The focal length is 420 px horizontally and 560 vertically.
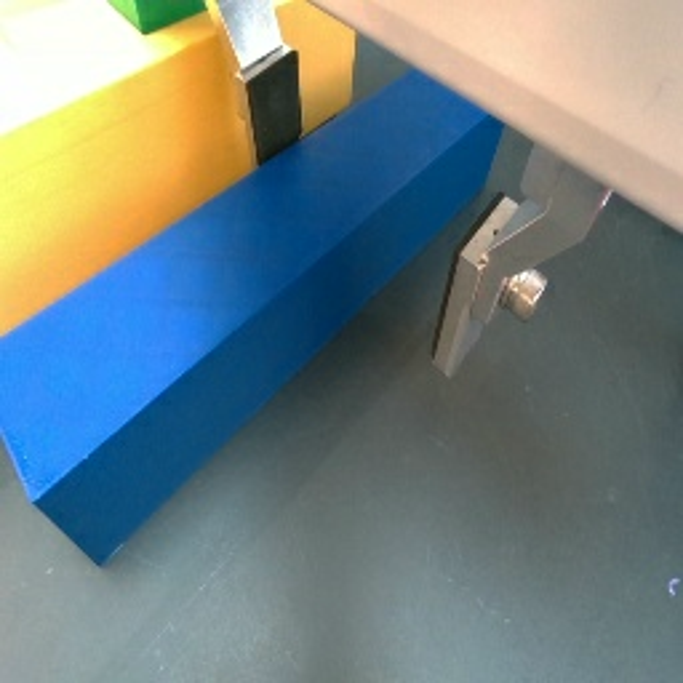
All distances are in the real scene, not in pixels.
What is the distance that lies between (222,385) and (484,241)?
80mm

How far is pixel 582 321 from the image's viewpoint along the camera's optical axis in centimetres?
16.9

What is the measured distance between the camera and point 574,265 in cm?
18.4

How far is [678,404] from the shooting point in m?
0.154

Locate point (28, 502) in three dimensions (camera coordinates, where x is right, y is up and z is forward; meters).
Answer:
(-0.089, -0.035, 0.120)

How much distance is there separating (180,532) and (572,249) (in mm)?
184

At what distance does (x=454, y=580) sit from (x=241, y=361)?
0.077m

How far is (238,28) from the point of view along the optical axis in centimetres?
14.6

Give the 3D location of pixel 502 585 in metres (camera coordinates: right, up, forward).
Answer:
(0.049, -0.053, 0.120)

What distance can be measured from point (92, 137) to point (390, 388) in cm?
11.6

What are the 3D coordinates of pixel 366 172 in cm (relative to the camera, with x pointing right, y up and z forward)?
(1.1, 4.4, 14.3)

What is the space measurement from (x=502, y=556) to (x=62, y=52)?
0.598 ft

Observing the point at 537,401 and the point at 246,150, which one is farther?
the point at 246,150

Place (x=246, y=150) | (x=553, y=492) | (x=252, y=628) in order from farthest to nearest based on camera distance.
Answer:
(x=246, y=150) → (x=553, y=492) → (x=252, y=628)

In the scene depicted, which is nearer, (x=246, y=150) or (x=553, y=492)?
(x=553, y=492)

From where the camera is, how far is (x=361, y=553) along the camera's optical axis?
0.121m

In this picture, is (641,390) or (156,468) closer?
(156,468)

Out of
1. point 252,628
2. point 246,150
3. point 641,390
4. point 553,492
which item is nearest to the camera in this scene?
point 252,628

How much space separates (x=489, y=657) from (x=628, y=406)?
3.56 inches

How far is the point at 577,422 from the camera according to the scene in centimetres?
14.7

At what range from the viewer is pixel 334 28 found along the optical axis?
187 mm

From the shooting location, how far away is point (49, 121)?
4.72 inches

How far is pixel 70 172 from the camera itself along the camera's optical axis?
131mm
